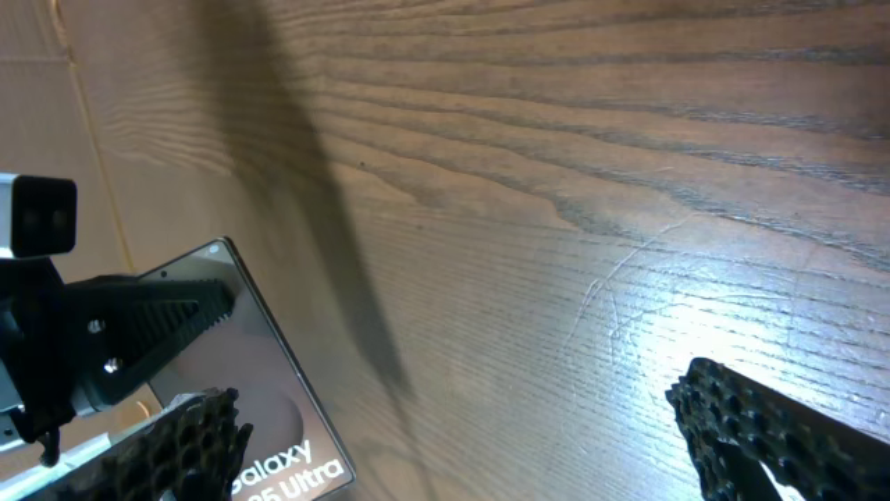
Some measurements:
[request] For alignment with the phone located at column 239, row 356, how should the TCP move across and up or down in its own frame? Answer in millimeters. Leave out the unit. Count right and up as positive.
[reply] (-114, -90)
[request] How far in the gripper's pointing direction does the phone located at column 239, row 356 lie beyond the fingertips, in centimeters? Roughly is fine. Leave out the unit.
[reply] 13
